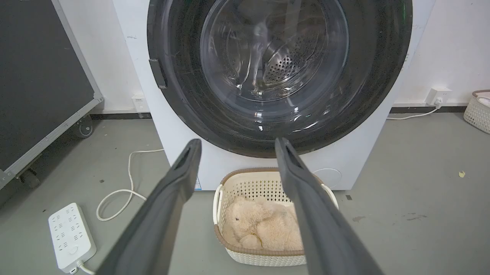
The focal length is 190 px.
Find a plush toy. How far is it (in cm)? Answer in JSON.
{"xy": [261, 226], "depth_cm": 48.4}
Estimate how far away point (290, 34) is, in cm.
40.3
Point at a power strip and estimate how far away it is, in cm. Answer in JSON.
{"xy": [74, 245], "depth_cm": 53.8}
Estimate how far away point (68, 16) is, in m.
0.822
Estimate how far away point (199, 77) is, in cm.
41.8
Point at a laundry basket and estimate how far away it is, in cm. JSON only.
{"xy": [252, 183], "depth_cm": 59.7}
